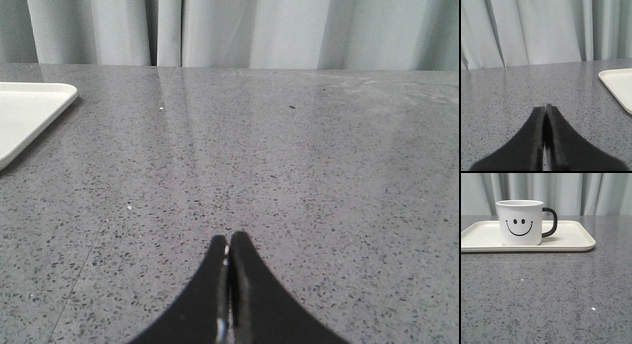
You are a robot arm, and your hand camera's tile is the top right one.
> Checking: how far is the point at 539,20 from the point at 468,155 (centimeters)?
roughly 46.0 centimeters
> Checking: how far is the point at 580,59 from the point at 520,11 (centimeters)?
roughly 25.8 centimeters
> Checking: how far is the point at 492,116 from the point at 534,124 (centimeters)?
roughly 24.5 centimeters
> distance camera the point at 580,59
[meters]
Looks like 0.618 meters.
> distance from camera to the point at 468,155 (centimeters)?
The depth is 23.1 centimeters.
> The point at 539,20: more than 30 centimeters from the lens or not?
yes
